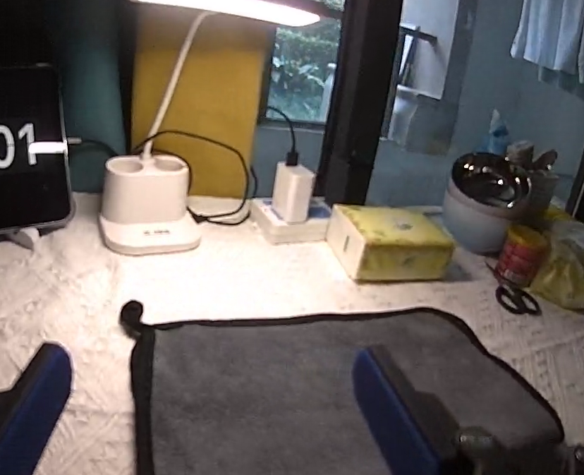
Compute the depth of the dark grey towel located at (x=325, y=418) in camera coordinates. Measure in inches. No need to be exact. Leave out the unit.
11
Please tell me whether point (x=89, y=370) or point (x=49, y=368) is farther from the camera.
point (x=89, y=370)
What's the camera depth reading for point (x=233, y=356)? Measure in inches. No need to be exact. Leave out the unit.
12
